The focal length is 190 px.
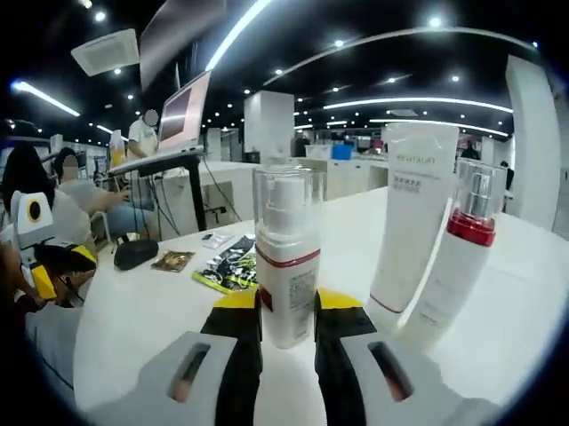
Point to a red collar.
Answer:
(471, 228)

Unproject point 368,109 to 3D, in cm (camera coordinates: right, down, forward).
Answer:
(253.2, -313.4, 498.0)

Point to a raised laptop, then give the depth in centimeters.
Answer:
[183,115], 46.5 centimeters

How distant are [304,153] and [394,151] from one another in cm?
358.8

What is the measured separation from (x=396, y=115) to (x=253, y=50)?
15.191 ft

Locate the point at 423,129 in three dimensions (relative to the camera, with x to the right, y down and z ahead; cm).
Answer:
(9.3, -5.5, 9.6)

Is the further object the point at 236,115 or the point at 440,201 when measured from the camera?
the point at 236,115

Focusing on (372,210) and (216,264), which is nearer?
(216,264)

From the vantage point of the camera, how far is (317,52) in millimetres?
2435

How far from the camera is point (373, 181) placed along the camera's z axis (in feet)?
7.885

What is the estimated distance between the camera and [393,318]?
13.1cm

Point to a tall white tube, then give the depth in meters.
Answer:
[411, 213], 0.113 meters

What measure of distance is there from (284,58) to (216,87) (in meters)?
1.956

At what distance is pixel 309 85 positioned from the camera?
4.016 metres

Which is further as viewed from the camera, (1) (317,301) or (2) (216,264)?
(2) (216,264)

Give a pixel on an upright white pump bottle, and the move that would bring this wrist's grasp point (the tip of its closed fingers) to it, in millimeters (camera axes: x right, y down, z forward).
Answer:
(286,257), offset (-12, -34, -47)

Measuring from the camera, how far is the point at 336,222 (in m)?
0.430

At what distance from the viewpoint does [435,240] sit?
9.8 cm

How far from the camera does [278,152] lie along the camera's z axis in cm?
453.1

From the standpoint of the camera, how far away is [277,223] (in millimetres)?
81

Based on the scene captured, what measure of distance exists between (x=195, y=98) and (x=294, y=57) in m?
3.362
